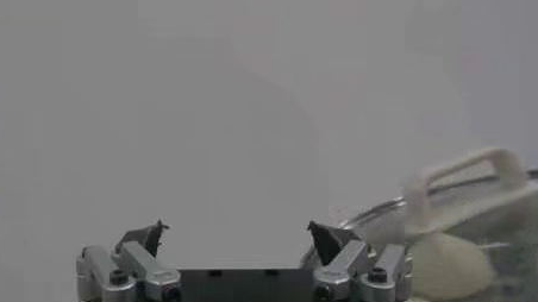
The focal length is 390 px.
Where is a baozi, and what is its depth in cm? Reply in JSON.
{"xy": [448, 264], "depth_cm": 35.6}
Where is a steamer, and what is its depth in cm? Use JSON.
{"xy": [512, 181], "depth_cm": 38.9}
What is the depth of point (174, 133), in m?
0.610
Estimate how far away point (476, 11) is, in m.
0.595
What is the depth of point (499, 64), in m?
0.603
